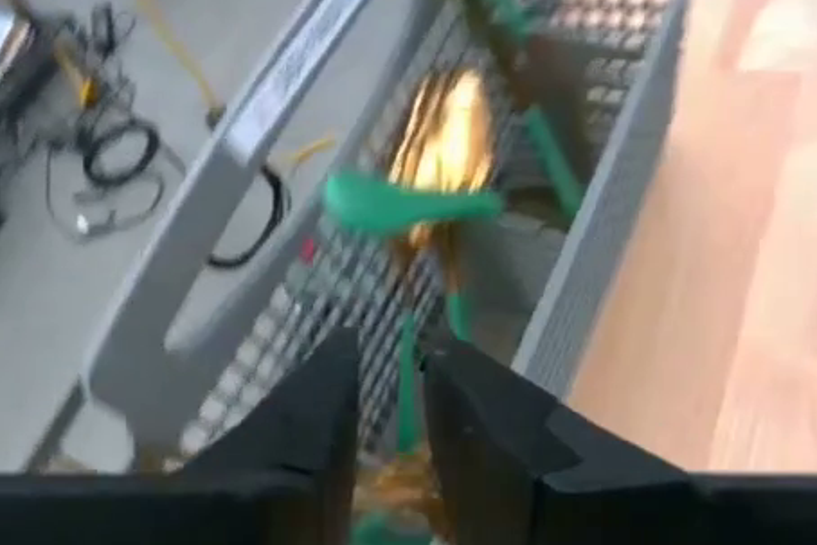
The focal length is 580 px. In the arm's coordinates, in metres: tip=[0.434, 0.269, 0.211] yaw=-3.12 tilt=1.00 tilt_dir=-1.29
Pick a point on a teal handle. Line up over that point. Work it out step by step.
Teal handle: at (375, 207)
Going straight down, the gripper lands at: (541, 528)
Offset right in the picture ≈ -0.008 m
Offset up in the picture ≈ 0.048 m
Picture right, in the arm's axes = (cos(yaw), sin(yaw)) = (cos(-3.12), sin(-3.12)) = (-1.000, -0.022)
Picture up, in the arm's axes = (-sin(yaw), cos(yaw)) = (0.022, -1.000)
Move = offset right × picture right + offset up × picture up = -0.008 × (-1.000, -0.022) + 0.048 × (0.022, -1.000) = (0.009, -0.048) m
New position = tip + move = (0.434, 0.269) + (0.009, -0.048) = (0.443, 0.221) m
Distance to move = √(0.009² + (-0.048)²) = 0.049 m
Lined up to begin with (within 0.02 m)? 0.049 ≥ 0.02, so no
